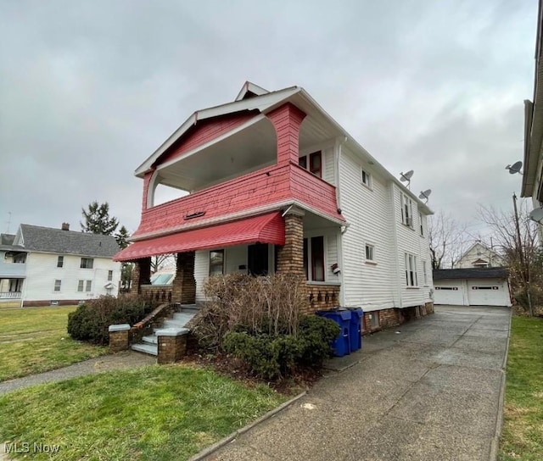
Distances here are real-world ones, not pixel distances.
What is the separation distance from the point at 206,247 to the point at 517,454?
7254mm

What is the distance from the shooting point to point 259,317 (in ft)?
20.4

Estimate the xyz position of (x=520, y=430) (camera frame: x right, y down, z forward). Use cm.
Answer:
(330, 265, 382)

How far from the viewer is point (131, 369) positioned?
638 centimetres

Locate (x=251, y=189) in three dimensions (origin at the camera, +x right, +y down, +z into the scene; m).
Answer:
(-0.64, -1.32, 9.25)

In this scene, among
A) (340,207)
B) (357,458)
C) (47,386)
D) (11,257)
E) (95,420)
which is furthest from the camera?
(11,257)

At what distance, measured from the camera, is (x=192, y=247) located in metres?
8.84

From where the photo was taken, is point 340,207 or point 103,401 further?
point 340,207

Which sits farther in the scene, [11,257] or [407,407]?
[11,257]

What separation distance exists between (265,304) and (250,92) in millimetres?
7483

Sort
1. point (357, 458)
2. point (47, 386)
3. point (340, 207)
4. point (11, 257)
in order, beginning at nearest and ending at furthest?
point (357, 458) < point (47, 386) < point (340, 207) < point (11, 257)

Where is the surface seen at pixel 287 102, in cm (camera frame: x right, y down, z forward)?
(46, -377, 851)

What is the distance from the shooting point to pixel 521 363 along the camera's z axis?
688 cm

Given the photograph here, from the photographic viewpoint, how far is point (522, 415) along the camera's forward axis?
421 cm

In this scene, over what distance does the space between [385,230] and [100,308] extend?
1246 cm

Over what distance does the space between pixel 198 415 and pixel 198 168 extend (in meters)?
11.1

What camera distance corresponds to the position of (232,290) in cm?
728

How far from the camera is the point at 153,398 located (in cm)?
462

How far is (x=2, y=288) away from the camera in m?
45.5

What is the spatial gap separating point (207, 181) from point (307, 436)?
517 inches

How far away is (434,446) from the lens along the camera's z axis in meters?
3.45

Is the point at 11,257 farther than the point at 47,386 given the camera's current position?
Yes

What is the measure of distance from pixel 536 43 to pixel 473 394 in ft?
19.5
